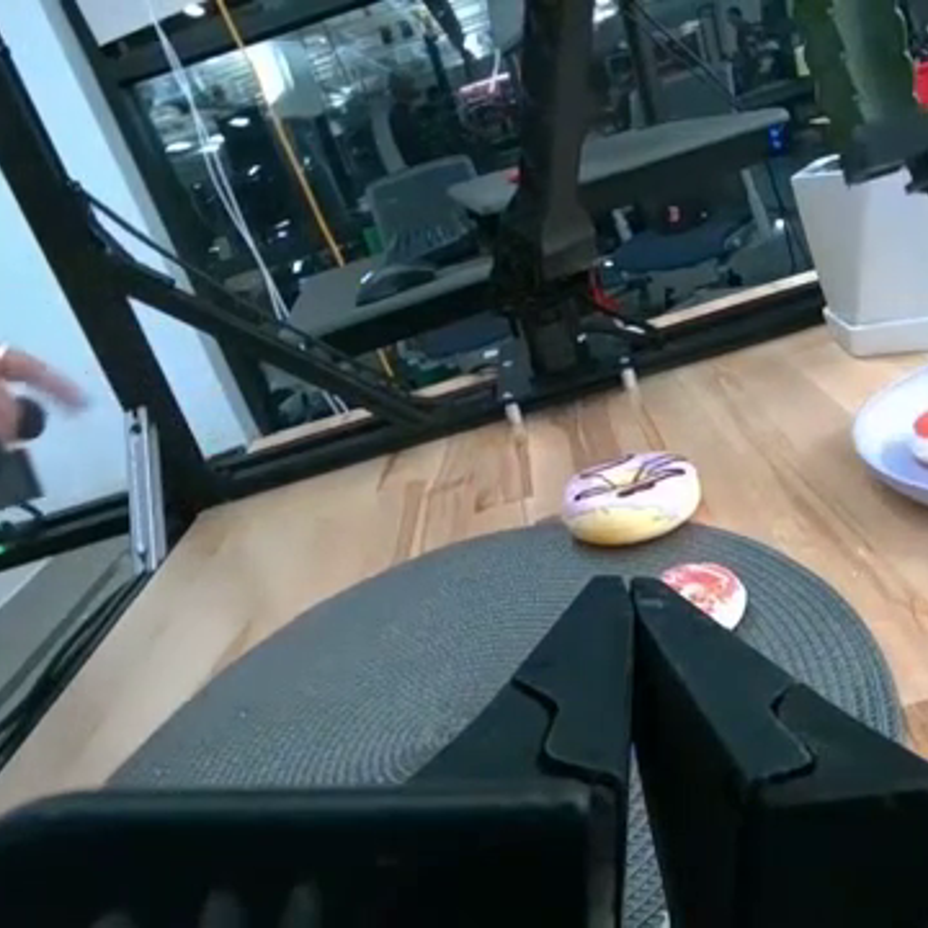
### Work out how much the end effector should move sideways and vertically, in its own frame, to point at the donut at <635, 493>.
Right by 33 mm / down by 124 mm.

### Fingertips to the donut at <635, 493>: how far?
Approximately 365 mm.

